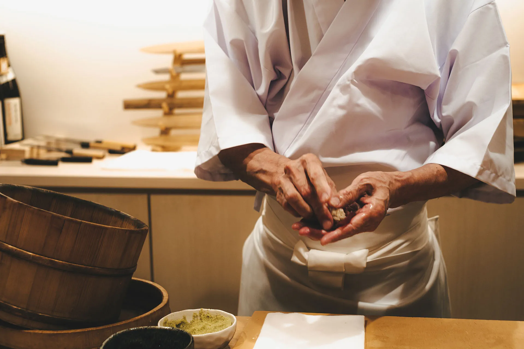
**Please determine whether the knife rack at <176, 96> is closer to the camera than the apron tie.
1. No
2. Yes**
1

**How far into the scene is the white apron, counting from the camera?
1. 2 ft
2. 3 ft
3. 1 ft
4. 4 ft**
4

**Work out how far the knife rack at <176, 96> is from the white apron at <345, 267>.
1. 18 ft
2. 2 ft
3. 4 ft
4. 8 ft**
3

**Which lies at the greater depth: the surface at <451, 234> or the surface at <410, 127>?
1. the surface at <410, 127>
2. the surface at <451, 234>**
2

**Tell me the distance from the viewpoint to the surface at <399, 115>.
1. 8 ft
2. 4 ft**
2

